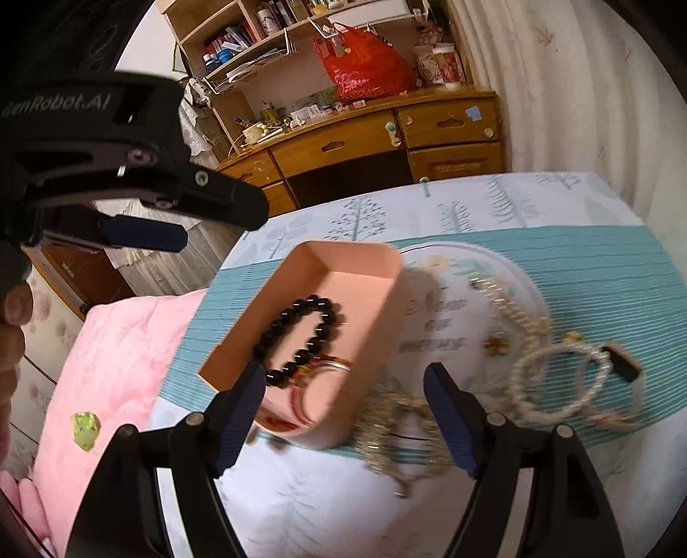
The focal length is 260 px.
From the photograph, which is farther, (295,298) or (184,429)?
(295,298)

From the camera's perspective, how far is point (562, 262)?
191mm

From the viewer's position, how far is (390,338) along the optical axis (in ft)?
0.657

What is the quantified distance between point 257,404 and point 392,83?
1.075 metres

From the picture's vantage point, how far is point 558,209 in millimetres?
234

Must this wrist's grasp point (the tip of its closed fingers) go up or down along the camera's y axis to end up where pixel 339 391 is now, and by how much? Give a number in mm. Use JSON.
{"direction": "down", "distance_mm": 21}

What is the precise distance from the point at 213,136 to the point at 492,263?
1.382m

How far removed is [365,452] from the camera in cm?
14.8

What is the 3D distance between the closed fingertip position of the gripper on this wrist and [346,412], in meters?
0.051

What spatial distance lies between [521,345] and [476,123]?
808mm

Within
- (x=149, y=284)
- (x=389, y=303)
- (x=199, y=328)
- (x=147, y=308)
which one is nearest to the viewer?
(x=389, y=303)

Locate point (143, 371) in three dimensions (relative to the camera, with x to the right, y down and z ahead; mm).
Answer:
(-528, 200, 519)

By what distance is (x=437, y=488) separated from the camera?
0.410ft

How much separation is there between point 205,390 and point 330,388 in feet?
0.499

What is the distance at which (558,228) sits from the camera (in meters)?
0.216

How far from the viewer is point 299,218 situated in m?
0.424

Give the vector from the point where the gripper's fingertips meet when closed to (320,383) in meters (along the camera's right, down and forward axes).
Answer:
(-0.021, 0.036, 0.078)

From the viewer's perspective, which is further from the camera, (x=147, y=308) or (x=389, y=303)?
(x=147, y=308)

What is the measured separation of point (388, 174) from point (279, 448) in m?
0.951

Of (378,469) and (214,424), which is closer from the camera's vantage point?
(214,424)

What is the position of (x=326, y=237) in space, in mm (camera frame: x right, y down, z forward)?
(-24, -79, 353)

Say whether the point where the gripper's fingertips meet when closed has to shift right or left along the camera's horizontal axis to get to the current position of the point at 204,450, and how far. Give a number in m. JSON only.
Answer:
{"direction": "left", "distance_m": 0.044}

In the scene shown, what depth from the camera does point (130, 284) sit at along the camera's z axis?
1.745 metres

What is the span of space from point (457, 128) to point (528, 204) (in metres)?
0.607

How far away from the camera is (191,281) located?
1.444 m

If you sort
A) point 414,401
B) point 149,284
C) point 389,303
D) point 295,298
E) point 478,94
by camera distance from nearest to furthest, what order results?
point 414,401
point 389,303
point 295,298
point 478,94
point 149,284

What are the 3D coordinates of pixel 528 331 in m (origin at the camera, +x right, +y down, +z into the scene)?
(0.143, 0.028, 0.168)
